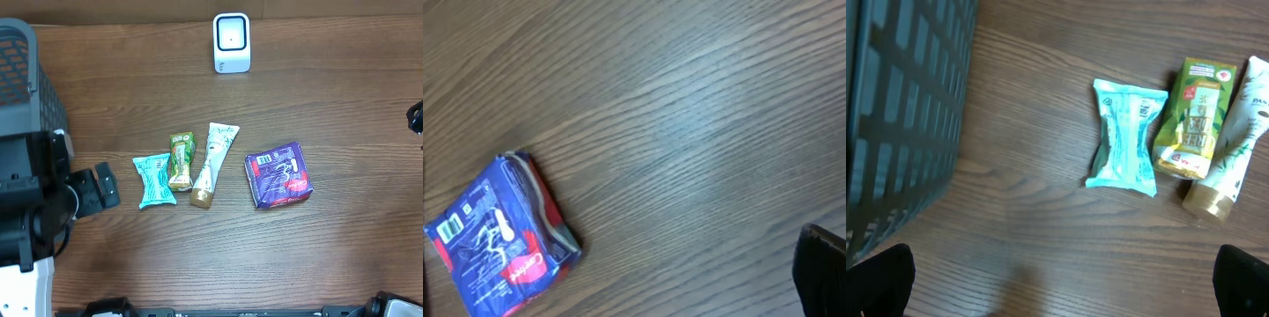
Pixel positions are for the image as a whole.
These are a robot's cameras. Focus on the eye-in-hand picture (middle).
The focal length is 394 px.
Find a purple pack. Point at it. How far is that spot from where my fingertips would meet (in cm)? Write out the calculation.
Where the fingertips would meet: at (602, 245), depth: about 9.5 cm
Purple pack: at (501, 236), depth: about 36.1 cm
Ahead = object depth - fingertip depth = 36.1 - 9.5 = 26.6 cm
Right of the fingertips: about -9.4 cm
Down from the fingertips: about 9.0 cm
Straight-line distance = sqrt(ahead^2 + right^2 + down^2) = sqrt(26.6^2 + (-9.4)^2 + 9.0^2) = 29.6 cm
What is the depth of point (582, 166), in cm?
40.2
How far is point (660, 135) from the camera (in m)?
0.376
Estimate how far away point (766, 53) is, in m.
0.345
